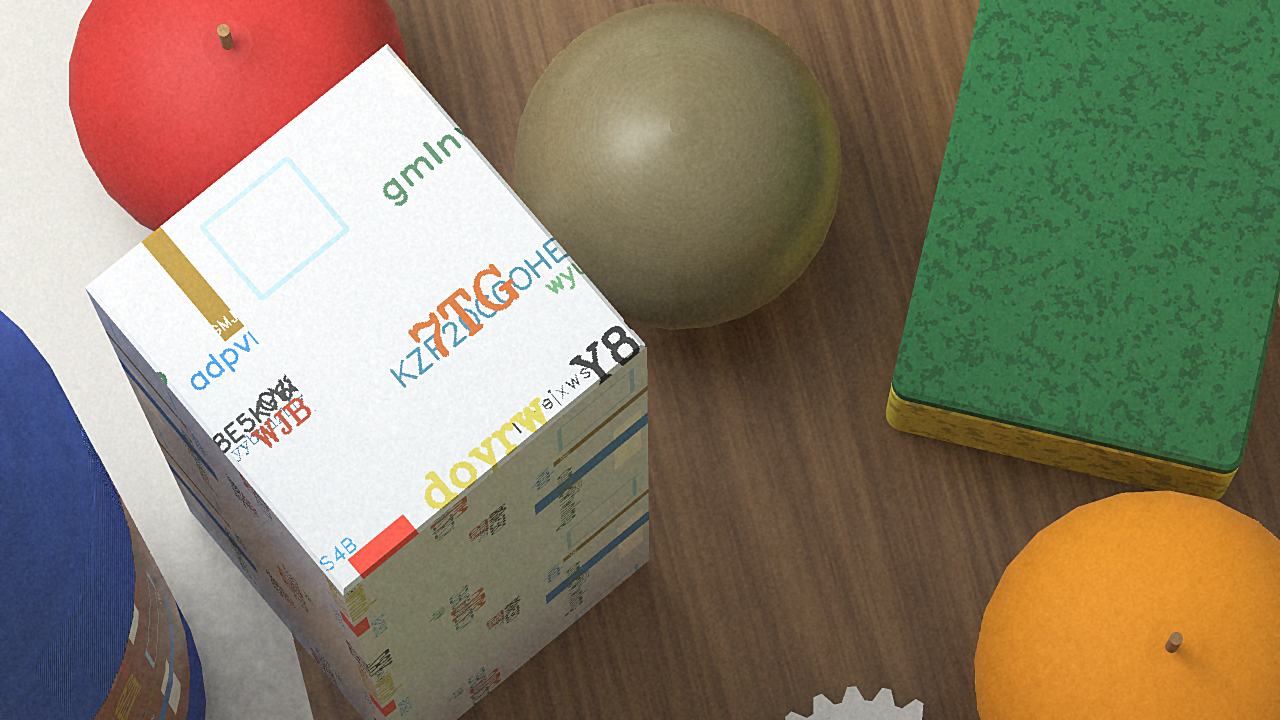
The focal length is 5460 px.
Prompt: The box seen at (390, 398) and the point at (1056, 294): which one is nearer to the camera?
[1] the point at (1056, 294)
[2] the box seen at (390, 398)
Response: [2]

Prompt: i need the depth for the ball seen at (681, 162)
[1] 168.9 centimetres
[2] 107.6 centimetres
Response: [2]

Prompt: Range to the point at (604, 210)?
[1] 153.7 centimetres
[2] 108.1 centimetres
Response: [2]

